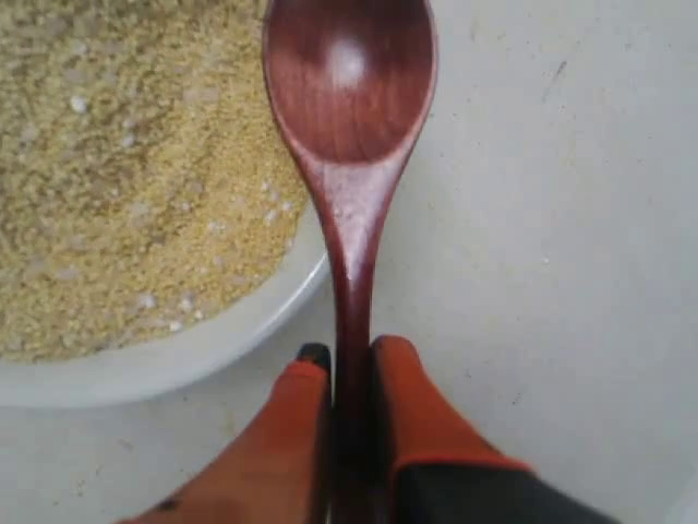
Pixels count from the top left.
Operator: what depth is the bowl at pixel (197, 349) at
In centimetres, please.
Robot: 14.0 cm
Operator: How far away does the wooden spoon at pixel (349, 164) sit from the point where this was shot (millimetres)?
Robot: 108 mm
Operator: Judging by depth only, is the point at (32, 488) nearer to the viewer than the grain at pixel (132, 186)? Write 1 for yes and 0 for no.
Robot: 0
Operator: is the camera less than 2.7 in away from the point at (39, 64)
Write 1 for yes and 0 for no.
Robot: 0
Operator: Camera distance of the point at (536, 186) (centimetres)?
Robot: 26.9 cm
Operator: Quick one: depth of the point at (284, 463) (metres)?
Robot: 0.072 m
